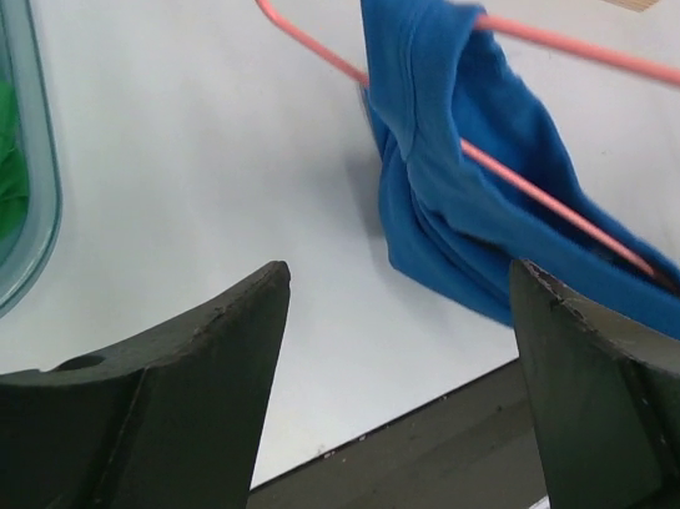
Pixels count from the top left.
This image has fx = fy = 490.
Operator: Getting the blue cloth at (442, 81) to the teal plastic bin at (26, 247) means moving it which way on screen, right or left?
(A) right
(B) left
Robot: (B)
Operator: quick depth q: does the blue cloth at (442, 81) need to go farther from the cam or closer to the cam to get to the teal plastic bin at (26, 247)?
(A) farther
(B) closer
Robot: (A)
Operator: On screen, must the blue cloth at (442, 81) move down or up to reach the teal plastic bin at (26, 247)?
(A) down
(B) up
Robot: (A)
